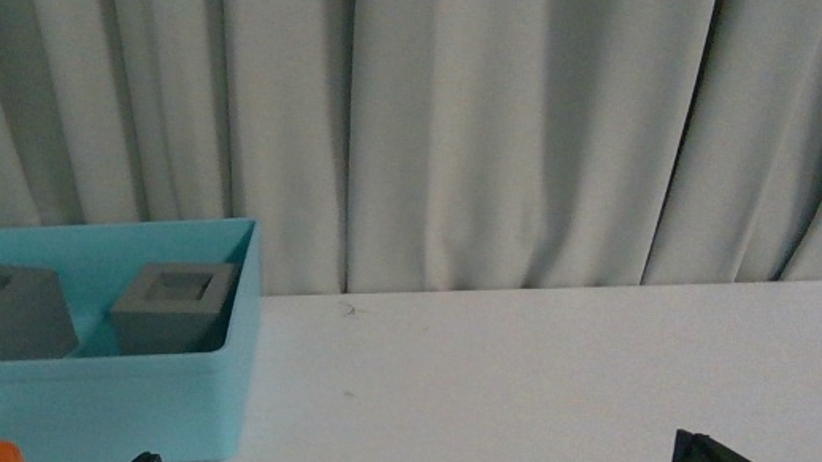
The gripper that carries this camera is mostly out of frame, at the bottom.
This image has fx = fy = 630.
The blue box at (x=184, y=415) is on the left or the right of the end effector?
Left.
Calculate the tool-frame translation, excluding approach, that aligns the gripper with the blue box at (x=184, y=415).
Left 119 millimeters; down 212 millimeters.
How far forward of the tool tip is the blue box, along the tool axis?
273 millimeters.
